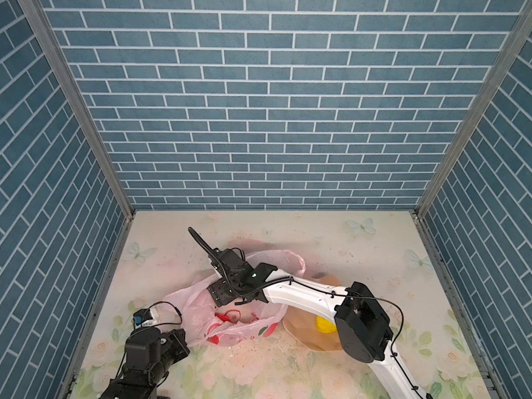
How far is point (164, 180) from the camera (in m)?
1.152
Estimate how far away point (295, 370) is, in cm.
84.6
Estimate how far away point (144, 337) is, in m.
0.600
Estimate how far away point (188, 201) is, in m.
1.243
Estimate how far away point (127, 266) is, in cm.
107.5
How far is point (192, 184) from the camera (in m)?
1.173
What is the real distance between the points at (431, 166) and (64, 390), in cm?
138.0
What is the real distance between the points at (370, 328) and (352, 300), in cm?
6.1
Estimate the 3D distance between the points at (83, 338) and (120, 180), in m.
0.563
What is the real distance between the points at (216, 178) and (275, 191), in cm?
23.1
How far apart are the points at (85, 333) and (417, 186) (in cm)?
128.0
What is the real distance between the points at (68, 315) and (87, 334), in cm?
10.6
